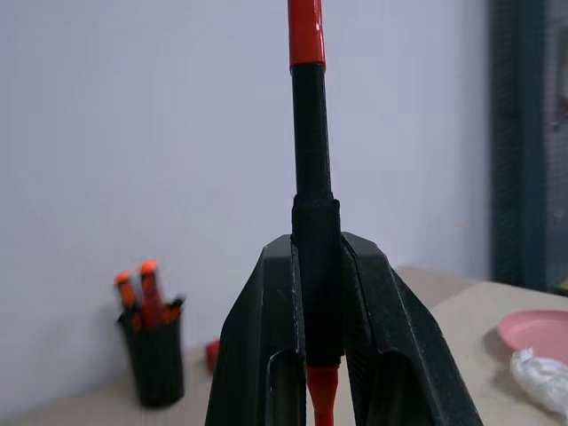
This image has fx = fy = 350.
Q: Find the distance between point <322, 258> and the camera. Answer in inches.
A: 3.5 in
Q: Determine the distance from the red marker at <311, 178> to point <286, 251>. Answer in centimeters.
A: 2.1 cm
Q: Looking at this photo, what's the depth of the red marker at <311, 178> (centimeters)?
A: 9.1 cm
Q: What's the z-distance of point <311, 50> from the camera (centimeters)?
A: 9.0 cm
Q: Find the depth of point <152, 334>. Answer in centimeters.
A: 43.3 cm
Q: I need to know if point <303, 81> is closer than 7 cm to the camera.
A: no
